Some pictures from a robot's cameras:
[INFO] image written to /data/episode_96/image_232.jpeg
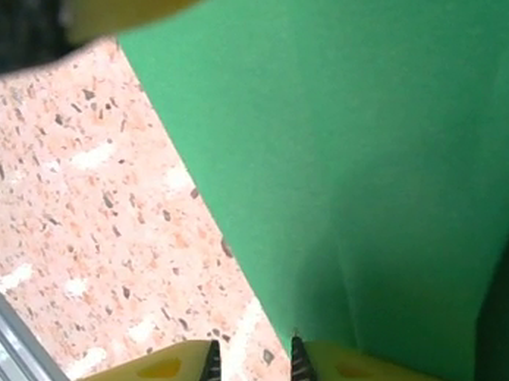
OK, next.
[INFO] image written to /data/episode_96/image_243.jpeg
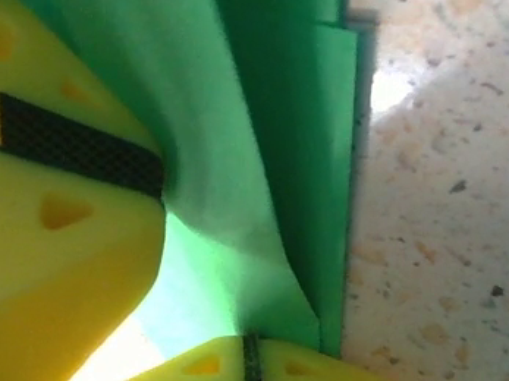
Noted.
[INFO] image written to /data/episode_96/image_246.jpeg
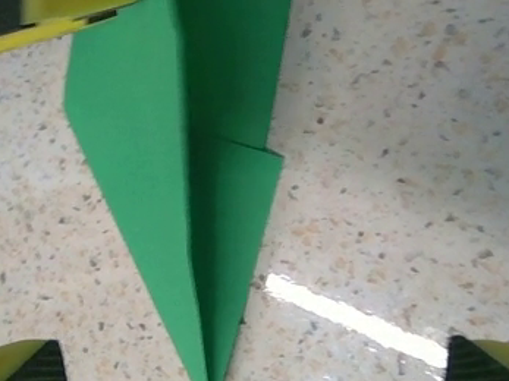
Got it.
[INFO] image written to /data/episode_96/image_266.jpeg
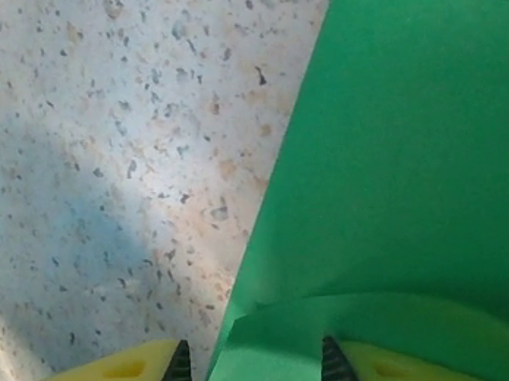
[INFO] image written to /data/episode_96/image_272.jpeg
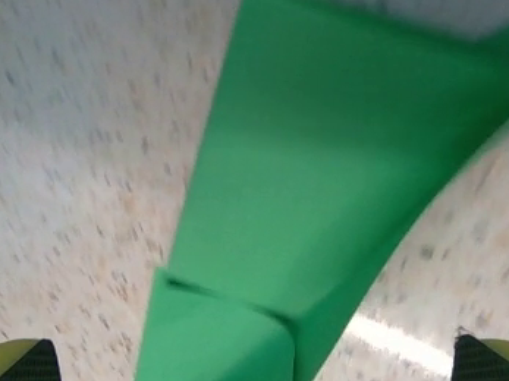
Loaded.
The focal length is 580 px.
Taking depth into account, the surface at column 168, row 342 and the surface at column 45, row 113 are 10.3 centimeters apart.
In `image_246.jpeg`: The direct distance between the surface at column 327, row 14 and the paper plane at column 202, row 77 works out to 4.7 centimeters.
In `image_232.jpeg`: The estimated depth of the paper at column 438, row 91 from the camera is 6.6 centimeters.
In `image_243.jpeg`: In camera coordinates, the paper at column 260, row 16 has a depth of 6.2 centimeters.
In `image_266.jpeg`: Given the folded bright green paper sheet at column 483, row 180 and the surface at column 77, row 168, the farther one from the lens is the surface at column 77, row 168.
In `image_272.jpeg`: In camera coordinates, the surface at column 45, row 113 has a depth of 22.9 centimeters.
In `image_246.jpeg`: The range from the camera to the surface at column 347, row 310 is 17.4 centimeters.
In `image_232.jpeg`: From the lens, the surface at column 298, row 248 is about 9.2 centimeters away.
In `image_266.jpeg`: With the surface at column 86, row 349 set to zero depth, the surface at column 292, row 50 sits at -6.6 centimeters.
